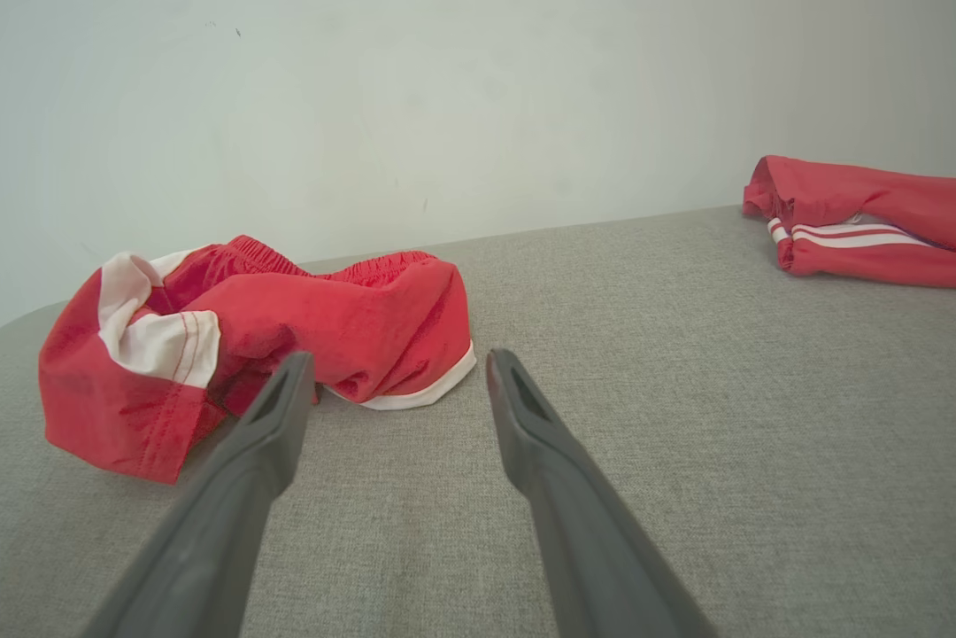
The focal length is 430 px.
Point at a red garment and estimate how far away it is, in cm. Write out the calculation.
Location: (181, 326)
Opposite edges: (39, 383), (467, 322)
Span in pixels = √((467 − 39)² + (383 − 322)²) = 432 px
Real span ≈ 21.3 cm
Distance from the camera = focal length × real span ÷ span in pixels = 430 × 21.3 ÷ 432 = 21.2 cm
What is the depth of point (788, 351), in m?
0.221
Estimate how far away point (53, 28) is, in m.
0.544
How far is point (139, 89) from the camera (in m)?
0.573
